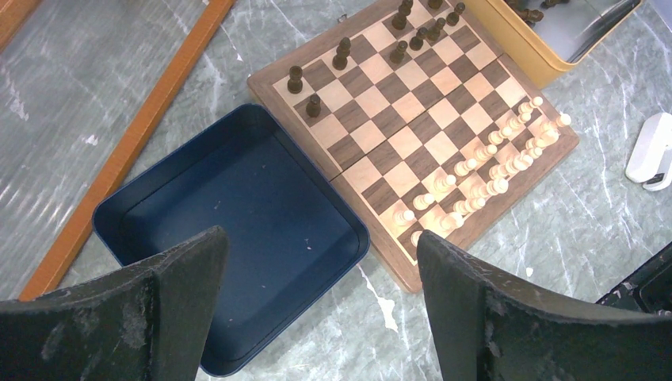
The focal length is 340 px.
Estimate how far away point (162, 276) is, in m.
0.09
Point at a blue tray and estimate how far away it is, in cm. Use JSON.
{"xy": [238, 182], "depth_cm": 36.5}
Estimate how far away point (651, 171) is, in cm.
42.2
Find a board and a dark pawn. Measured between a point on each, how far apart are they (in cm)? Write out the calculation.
Board: pixel (411, 113), depth ≈ 38.8 cm
Dark pawn: pixel (295, 83), depth ≈ 36.2 cm
Difference across the image ≈ 13.2 cm
Depth difference = 38.8 − 36.2 = 2.6 cm
Straight-line distance = √(difference across the image² + depth difference²) = √(13.2² + 2.6²) = 13.5 cm
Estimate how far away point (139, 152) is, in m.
0.36
